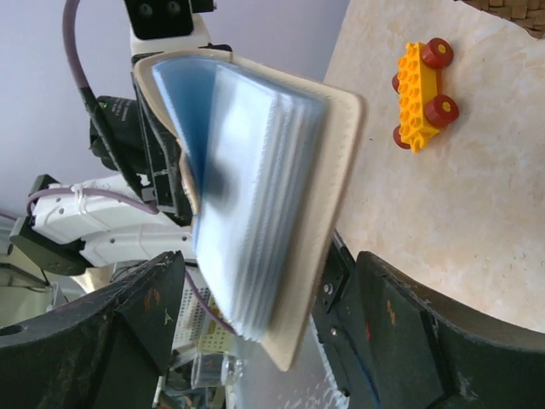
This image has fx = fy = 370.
Give the depth of the spot at [265, 134] relative to the camera. I need it in cm. Tell me briefly.
Close to 11.5cm.
Give the depth of the spot at [505, 319] relative to the camera. I need it in cm. Tell me briefly.
Close to 24.3cm.
Give the depth of the spot at [485, 293] relative to the camera. I need it in cm. Tell me briefly.
Close to 26.1cm.
Give the depth of the spot at [456, 281] relative to the camera. I need it in cm. Tell me briefly.
Close to 28.9cm.
Give the depth of the spot at [324, 237] relative to the camera. I need it in cm. Tell me briefly.
Close to 11.9cm.
Give the depth of the spot at [433, 206] relative to the camera. I need it in cm. Tell me briefly.
Close to 33.4cm.
